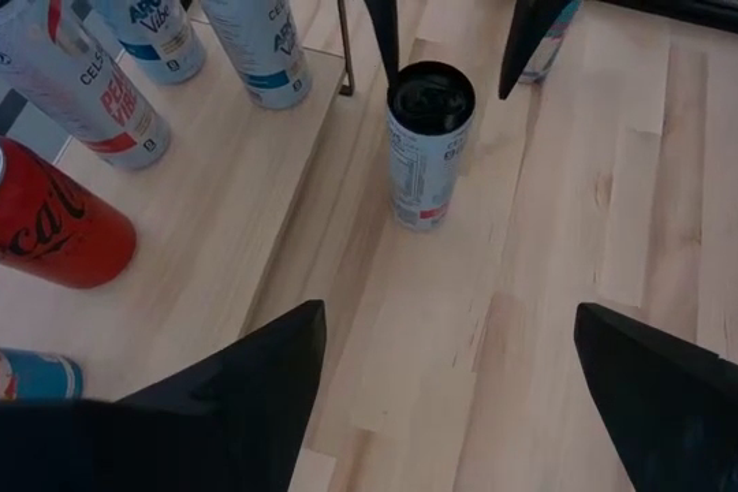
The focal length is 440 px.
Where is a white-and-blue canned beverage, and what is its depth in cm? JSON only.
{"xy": [253, 22], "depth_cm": 29.7}
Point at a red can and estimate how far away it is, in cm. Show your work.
Location: (56, 234)
Edges: (8, 265), (69, 178)
Size in the image = √((69 − 8)² + (265 − 178)²) = 106 px
Real size ≈ 6.1 cm
Distance from the camera = focal length × real size / size in the image = 440 × 6.1 / 106 = 25.3 cm
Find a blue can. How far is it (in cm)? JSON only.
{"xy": [23, 375], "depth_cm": 26.0}
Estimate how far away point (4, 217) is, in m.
0.23
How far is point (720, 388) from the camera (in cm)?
6.6
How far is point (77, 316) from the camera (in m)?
0.32
